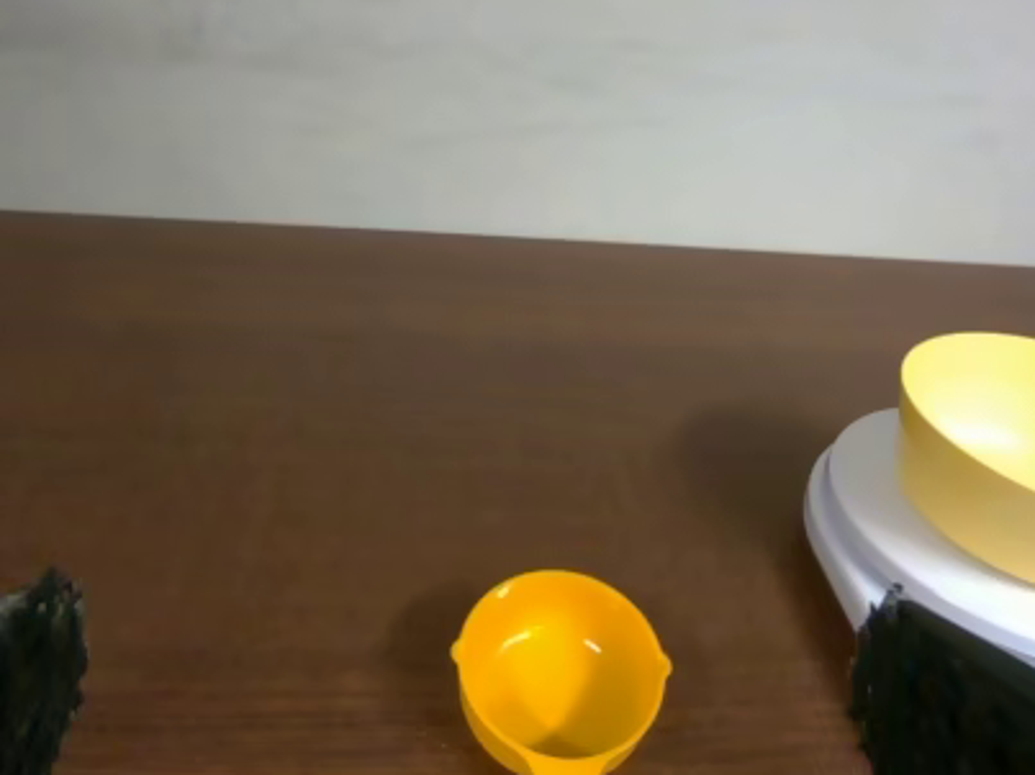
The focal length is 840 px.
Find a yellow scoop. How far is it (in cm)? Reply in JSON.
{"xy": [561, 658], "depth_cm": 28.2}
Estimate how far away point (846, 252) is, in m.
0.649
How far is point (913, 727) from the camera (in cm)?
8.7
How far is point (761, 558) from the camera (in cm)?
35.3
